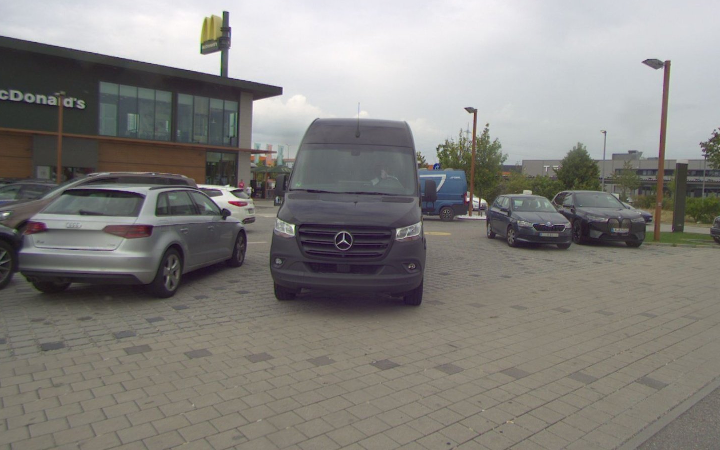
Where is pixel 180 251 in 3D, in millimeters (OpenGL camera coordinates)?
(-2468, -344, -7017)

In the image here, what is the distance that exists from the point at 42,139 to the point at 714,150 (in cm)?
3715

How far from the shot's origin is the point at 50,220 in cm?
609

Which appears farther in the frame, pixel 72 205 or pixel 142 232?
pixel 72 205

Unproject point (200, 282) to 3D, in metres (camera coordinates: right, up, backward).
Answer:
(-2.35, -0.82, -7.51)

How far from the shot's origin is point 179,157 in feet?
128

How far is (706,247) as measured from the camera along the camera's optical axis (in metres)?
14.7

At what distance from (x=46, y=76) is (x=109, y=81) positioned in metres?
3.73

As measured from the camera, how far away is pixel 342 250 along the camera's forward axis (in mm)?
5711

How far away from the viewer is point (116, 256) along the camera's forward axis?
597 centimetres

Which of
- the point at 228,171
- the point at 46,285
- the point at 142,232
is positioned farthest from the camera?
the point at 228,171

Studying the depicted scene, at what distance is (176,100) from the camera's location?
126ft

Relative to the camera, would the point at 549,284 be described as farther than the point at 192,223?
Yes

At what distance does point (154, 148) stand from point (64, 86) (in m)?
6.77

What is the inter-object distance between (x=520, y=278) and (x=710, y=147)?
1633 cm

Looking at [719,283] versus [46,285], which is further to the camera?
[719,283]

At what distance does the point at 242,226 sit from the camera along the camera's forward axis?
30.4ft

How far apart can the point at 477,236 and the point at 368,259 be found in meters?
10.9

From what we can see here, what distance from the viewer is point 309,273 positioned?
5.79 meters

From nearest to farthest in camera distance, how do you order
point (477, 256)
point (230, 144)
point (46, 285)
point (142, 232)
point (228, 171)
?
point (142, 232)
point (46, 285)
point (477, 256)
point (230, 144)
point (228, 171)

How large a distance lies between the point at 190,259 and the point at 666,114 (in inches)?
620

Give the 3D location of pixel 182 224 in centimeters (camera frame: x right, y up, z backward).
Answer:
(-243, 1, -694)

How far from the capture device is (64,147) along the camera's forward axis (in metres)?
33.3
